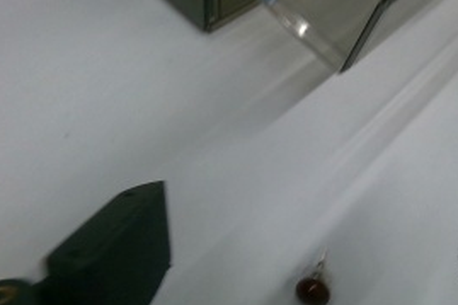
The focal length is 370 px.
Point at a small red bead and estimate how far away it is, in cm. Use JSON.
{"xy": [312, 290], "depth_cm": 12.5}
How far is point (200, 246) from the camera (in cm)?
13.4
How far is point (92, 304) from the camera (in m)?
0.060
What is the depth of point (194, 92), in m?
0.158
